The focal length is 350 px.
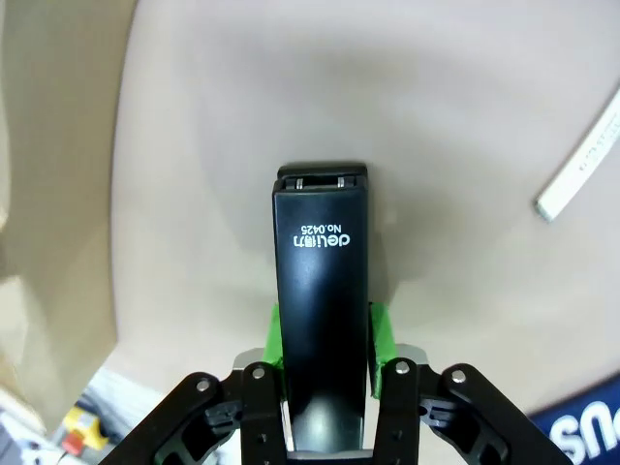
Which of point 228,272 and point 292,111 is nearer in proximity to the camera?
point 292,111

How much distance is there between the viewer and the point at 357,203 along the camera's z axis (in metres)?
0.102

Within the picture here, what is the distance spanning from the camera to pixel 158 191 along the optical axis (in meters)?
0.147

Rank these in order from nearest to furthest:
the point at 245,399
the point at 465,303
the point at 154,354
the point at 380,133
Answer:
the point at 245,399 < the point at 380,133 < the point at 465,303 < the point at 154,354

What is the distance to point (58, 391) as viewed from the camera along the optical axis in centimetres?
13.5

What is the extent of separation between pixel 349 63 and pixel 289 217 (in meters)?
0.060

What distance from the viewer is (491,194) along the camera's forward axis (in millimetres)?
127

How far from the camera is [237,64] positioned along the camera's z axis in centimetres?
11.9

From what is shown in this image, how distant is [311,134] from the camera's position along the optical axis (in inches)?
5.02

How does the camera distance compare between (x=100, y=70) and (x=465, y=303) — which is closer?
(x=100, y=70)

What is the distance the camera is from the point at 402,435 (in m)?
0.075

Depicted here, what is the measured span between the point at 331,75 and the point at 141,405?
1.821 ft

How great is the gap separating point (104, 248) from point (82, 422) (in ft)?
1.860

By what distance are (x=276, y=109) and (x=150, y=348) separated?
162 millimetres

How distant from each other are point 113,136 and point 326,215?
0.105 metres

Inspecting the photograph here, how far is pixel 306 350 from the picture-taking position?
0.112 metres

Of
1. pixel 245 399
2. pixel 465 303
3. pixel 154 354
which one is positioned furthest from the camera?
pixel 154 354

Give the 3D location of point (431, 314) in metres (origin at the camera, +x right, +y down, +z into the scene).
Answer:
(0.057, 0.035, 0.157)

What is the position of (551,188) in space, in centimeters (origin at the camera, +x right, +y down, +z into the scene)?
(9.8, -2.1, 11.8)

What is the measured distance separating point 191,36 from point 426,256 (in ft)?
0.427

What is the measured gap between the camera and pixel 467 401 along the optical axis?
0.280ft

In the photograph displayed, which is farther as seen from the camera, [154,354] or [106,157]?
[154,354]

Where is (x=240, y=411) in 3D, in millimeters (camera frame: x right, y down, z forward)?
(-21, 52, 98)
